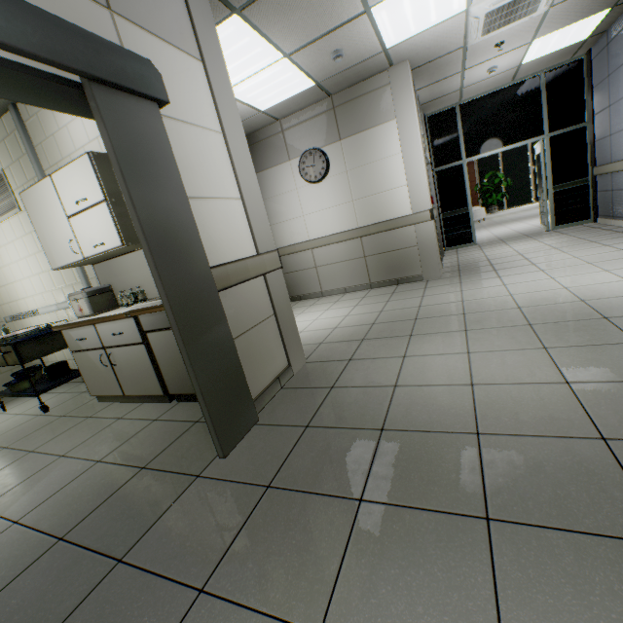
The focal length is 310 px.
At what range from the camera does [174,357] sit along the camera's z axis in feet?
8.93

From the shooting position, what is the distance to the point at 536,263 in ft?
15.2

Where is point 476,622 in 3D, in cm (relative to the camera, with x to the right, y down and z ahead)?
(48, 90, 90)

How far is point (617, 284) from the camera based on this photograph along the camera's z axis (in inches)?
121

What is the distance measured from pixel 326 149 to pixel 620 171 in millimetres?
5212

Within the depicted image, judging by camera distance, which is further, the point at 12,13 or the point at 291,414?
the point at 291,414

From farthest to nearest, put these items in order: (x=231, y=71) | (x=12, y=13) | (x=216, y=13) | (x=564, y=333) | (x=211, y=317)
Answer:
(x=231, y=71) > (x=216, y=13) > (x=564, y=333) > (x=211, y=317) > (x=12, y=13)

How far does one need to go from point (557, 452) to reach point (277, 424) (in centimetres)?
154

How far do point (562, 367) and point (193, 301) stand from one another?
2347 mm

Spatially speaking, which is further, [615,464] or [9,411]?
[9,411]

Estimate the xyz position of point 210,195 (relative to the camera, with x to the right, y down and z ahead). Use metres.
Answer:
(-0.72, -0.84, 2.24)

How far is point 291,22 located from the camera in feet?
10.4

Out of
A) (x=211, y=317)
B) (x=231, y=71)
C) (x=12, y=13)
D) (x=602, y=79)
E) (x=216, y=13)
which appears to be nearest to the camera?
(x=12, y=13)

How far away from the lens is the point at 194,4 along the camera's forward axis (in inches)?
90.4

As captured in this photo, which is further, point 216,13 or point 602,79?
point 602,79

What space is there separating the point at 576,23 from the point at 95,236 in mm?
7366

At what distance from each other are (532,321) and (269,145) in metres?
5.17

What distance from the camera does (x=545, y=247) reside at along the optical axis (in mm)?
5535

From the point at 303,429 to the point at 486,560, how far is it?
118 centimetres

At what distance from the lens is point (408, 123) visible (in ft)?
15.7

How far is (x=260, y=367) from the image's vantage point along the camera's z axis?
8.20 feet

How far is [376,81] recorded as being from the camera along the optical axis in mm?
4809

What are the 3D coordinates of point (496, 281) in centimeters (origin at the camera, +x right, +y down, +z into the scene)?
(251, -40, 422)
